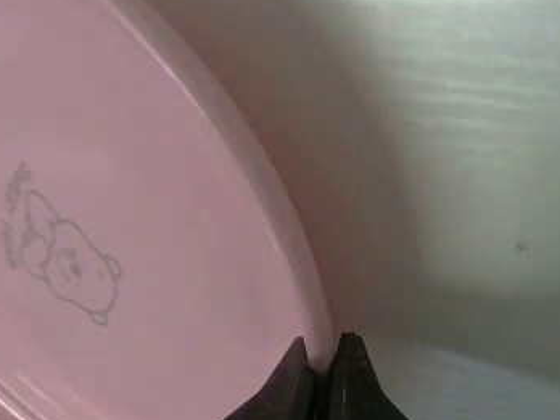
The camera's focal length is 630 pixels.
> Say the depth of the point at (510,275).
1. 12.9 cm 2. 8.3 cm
1
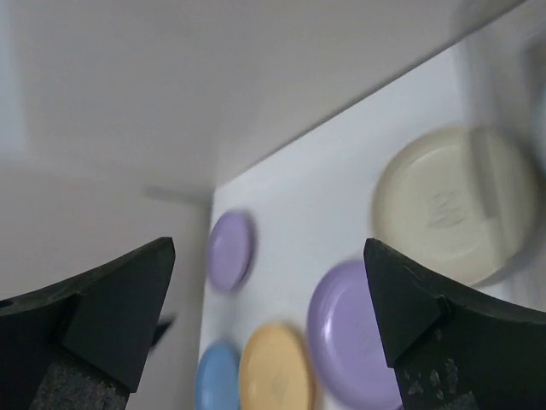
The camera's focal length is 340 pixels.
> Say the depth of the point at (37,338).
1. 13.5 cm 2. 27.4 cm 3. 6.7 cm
3
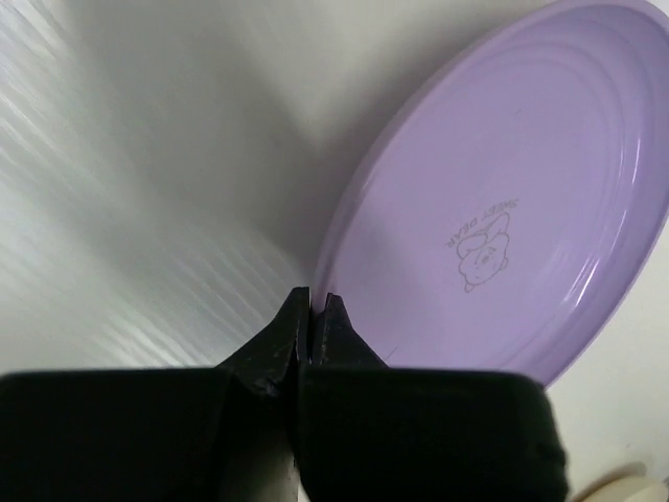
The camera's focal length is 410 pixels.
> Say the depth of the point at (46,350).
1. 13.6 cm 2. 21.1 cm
1
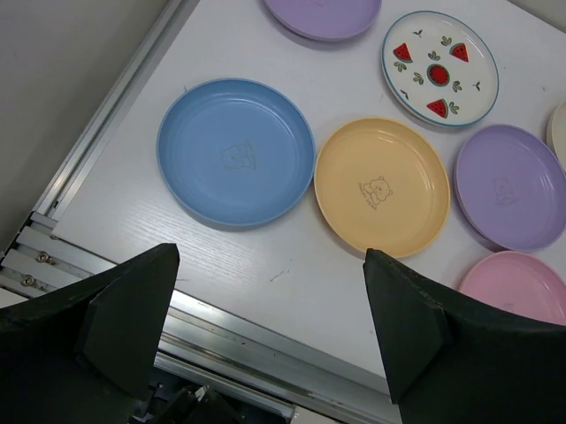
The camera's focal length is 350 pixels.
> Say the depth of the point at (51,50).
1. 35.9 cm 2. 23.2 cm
1
